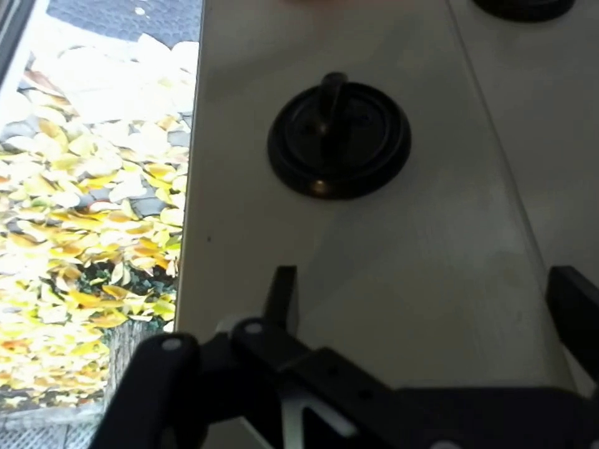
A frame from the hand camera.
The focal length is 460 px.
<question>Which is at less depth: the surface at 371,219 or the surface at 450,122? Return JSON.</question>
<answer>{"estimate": "surface at 371,219"}</answer>
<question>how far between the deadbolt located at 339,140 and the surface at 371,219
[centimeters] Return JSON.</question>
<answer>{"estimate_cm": 3.8}</answer>
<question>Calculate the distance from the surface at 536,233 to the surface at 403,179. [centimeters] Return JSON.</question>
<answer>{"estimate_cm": 6.1}</answer>
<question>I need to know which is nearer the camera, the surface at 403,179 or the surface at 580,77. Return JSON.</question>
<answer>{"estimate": "surface at 403,179"}</answer>
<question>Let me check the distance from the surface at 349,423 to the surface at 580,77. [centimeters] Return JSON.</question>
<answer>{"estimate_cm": 25.0}</answer>
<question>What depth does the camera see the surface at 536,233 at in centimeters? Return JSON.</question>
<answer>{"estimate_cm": 18.6}</answer>
